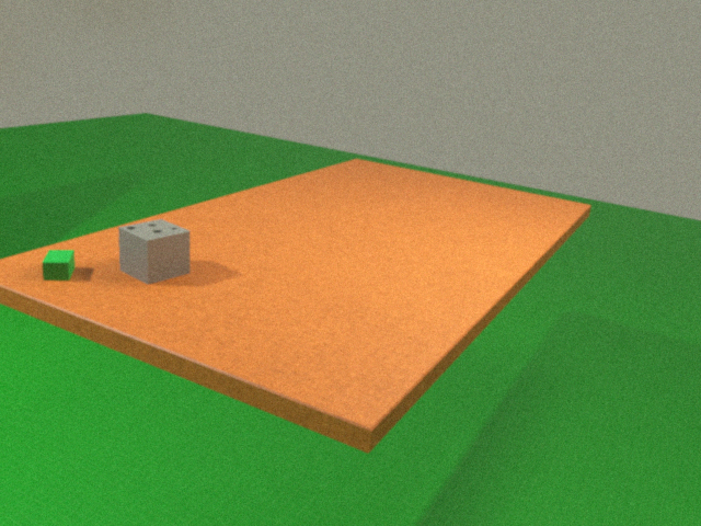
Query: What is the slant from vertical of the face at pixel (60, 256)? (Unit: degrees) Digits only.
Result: 89
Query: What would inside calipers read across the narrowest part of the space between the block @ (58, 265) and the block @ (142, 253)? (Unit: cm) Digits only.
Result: 6
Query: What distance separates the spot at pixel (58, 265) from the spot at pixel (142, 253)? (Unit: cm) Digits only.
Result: 12
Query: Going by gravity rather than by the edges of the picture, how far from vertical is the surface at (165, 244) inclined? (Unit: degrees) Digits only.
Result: 0
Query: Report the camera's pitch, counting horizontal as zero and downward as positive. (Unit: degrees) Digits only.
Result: 20
